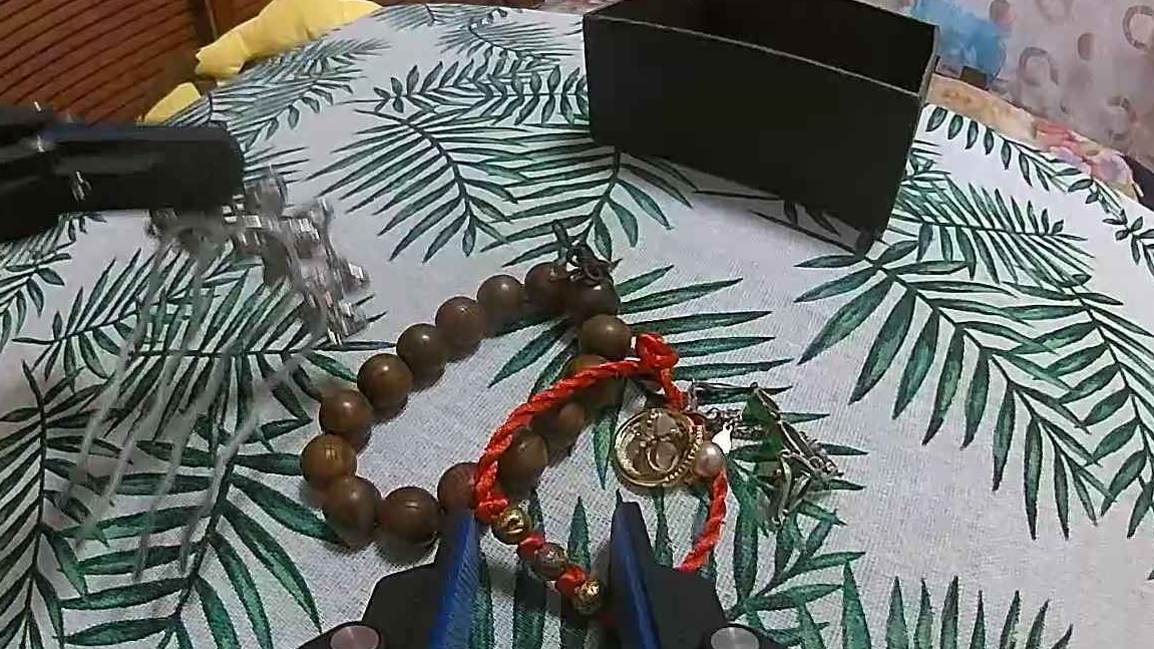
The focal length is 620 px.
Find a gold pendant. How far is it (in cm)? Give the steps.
Position in the image: (659, 441)
Endpoints: (616, 431), (694, 463)
Size in the image = sqrt((694 - 616)**2 + (463 - 431)**2) = 84 px
Physical size ~ 2.0 cm
Depth = focal length * physical size / size in the image = 620 * 2.0 / 84 = 14.8 cm
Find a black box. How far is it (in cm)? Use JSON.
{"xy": [764, 83], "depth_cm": 18.5}
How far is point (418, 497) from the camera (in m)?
0.13
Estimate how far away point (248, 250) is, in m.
0.14
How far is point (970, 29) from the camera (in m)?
1.34
